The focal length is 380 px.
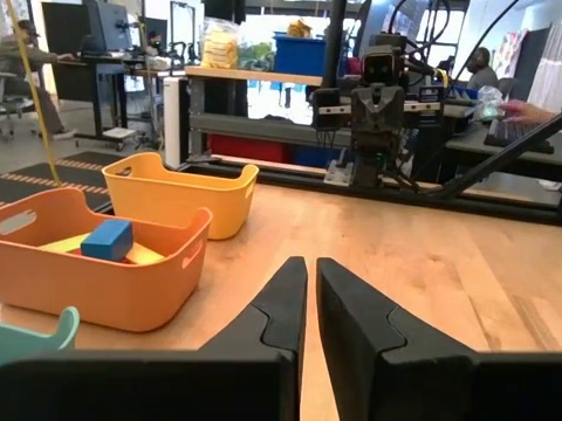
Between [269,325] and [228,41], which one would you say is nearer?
[269,325]

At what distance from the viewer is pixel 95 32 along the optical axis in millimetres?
3900

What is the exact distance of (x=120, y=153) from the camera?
14.099 feet

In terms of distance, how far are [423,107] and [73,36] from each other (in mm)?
4596

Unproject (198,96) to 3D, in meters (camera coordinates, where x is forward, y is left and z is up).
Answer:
(2.684, 0.586, 0.808)

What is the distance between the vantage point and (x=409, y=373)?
49 millimetres

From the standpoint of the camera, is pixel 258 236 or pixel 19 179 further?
pixel 19 179

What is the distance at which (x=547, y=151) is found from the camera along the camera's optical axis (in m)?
0.95

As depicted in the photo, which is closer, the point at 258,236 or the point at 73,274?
the point at 73,274

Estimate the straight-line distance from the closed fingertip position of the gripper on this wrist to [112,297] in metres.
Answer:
0.26

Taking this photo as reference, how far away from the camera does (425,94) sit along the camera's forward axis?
553mm

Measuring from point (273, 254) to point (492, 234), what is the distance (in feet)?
1.23

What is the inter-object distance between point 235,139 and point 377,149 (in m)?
2.06

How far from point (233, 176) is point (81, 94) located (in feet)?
15.15

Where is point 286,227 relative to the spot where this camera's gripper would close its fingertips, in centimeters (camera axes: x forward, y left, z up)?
(47.3, 0.1, -0.6)

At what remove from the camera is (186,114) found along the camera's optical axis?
2783mm

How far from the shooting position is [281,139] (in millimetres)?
2477

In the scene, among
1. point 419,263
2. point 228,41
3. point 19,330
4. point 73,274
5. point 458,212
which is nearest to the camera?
point 19,330

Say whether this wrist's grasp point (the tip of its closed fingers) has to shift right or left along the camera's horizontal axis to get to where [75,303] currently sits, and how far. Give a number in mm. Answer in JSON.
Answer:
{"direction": "left", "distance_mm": 190}

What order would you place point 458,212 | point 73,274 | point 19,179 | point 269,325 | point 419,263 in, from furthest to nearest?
point 19,179, point 458,212, point 419,263, point 73,274, point 269,325

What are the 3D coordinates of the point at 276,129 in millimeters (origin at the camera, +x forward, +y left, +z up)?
(2472, 28, 528)

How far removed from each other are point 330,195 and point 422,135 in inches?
18.65

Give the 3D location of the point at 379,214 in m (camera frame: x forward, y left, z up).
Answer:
(0.661, -0.171, -0.007)

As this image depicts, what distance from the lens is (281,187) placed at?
0.76 metres

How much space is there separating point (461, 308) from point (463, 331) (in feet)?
0.14

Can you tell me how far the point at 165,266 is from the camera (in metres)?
0.31

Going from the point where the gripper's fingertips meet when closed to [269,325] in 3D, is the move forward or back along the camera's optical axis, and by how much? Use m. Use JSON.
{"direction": "back", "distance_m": 0.043}
